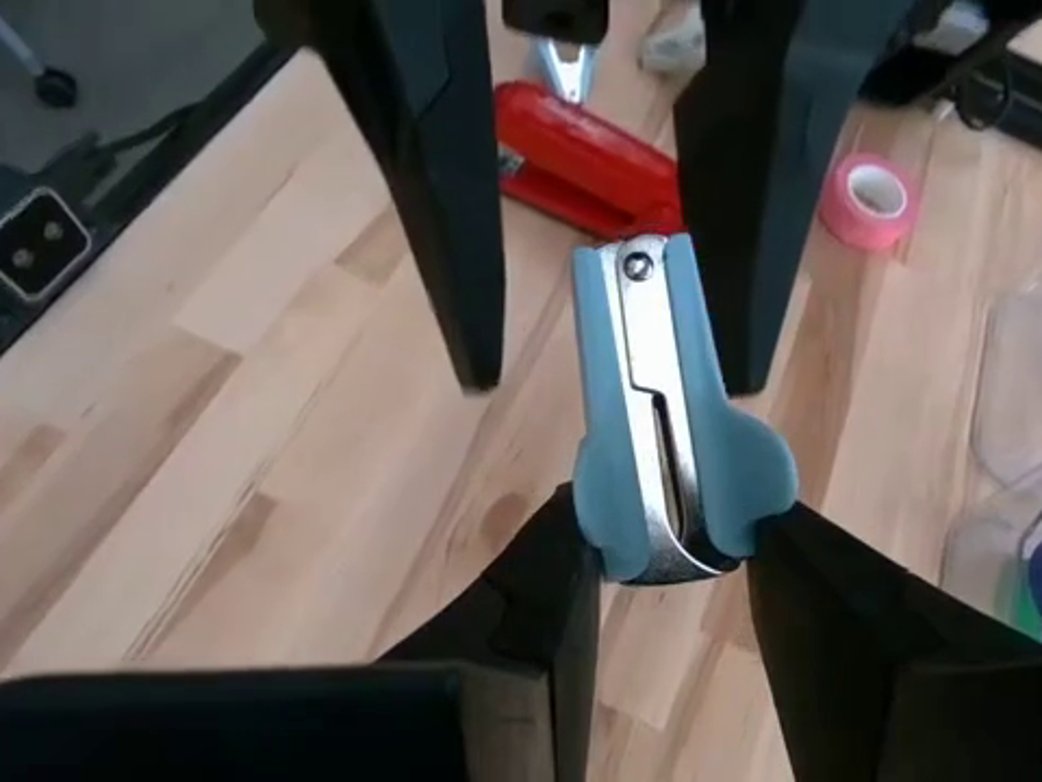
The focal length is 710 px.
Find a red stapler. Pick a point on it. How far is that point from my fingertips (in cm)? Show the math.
Where the fingertips would meet: at (679, 513), depth ~ 10.9 cm
Red stapler: at (585, 172), depth ~ 40.0 cm
Ahead = object depth - fingertip depth = 40.0 - 10.9 = 29.1 cm
Right of the fingertips ~ -2.5 cm
Down from the fingertips ~ -14.3 cm
Total distance = sqrt(ahead**2 + right**2 + down**2) = sqrt(29.1**2 + (-2.5)**2 + (-14.3)**2) = 32.5 cm
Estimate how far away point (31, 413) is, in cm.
32.8
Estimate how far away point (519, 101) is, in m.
0.39
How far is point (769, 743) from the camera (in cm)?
33.2
